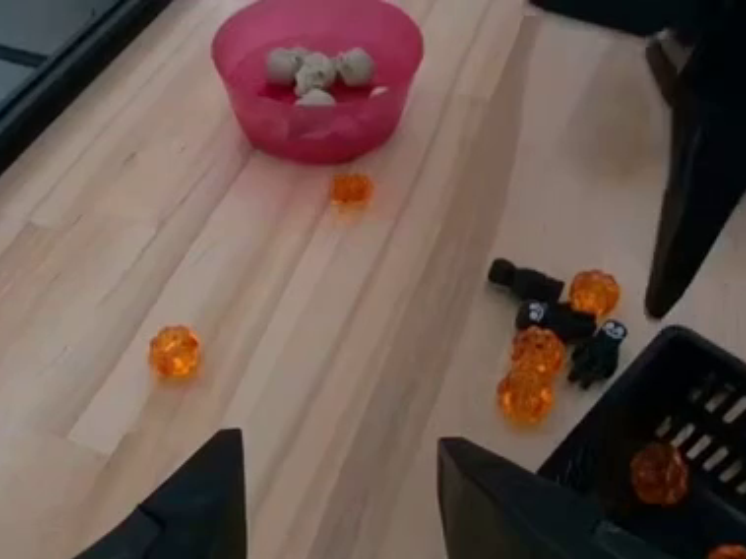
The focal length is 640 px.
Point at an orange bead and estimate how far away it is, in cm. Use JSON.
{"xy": [178, 345], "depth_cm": 28.3}
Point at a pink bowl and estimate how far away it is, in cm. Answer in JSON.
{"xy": [321, 136], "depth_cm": 34.5}
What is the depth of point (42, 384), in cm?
28.6
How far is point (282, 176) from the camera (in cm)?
35.9
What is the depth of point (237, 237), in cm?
33.4
